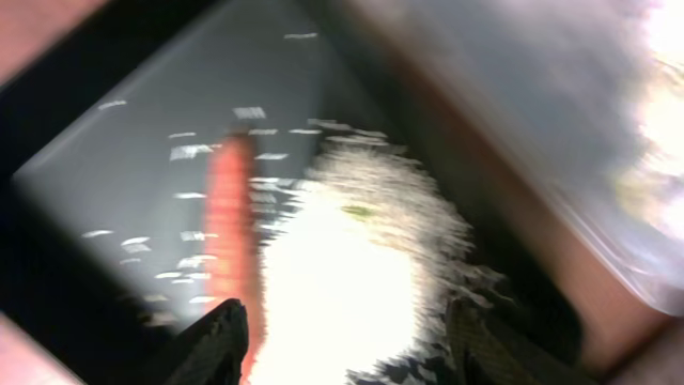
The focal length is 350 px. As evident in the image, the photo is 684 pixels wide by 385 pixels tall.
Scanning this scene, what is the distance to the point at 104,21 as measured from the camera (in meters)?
0.149

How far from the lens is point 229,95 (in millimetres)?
177

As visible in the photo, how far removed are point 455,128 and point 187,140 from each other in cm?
14.3

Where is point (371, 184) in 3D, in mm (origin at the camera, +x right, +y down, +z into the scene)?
(15, -5, 191)

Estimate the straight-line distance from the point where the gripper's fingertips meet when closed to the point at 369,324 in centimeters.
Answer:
11.2

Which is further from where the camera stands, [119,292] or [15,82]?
[119,292]

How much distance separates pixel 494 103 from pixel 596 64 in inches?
2.64

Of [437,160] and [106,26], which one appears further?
[437,160]

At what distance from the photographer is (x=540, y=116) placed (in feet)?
0.652

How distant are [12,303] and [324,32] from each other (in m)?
0.187

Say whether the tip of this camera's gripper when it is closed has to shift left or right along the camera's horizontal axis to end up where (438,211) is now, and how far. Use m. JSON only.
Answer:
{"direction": "right", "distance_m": 0.055}

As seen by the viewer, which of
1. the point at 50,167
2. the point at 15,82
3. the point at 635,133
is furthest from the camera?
the point at 635,133

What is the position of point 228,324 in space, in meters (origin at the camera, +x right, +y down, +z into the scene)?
(-0.028, 0.032, 0.084)

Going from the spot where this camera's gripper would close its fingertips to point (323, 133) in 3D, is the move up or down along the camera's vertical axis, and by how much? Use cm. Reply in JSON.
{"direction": "up", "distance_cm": 6.6}

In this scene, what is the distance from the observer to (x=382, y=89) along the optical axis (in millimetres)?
186

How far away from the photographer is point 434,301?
0.202 meters

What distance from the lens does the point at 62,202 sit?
0.171m

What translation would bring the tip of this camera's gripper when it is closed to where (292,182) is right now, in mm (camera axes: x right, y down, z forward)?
(-27, -40, 90)

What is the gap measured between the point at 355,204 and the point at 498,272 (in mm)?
96

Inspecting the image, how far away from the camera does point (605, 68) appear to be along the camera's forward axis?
20.0cm

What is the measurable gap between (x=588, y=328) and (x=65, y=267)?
1.007ft

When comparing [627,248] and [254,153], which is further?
[627,248]

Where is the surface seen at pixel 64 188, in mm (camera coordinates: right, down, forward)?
(-139, -2, 171)

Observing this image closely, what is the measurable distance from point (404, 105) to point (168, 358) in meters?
0.162

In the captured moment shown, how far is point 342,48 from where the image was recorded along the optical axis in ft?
0.594

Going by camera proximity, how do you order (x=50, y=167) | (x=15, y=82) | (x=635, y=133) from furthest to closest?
(x=635, y=133)
(x=50, y=167)
(x=15, y=82)

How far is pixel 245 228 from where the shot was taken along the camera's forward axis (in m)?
0.181
